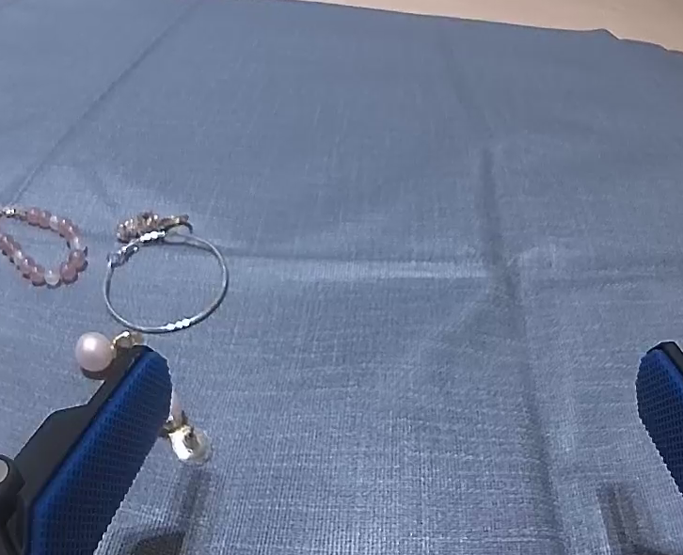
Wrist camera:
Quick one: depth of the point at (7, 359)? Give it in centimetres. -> That's 15.4 cm.
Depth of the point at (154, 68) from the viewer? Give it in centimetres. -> Somewhere near 30.4 cm.
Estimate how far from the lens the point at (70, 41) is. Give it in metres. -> About 0.328 m.
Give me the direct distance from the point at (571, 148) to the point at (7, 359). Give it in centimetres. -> Best guess: 25.4 cm.
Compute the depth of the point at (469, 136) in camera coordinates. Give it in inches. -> It's about 10.3 in away.
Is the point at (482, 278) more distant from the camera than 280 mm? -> No.
